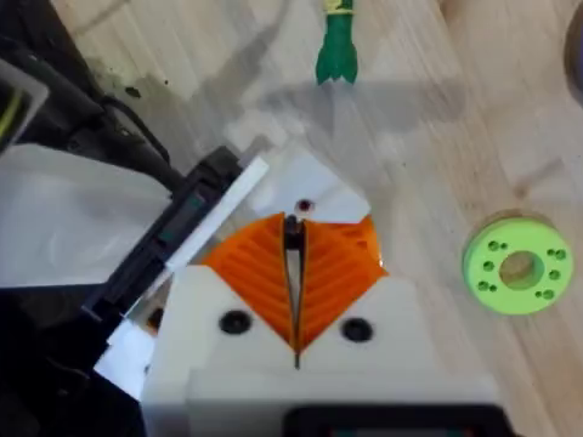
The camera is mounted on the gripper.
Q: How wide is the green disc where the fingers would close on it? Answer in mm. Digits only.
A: 86
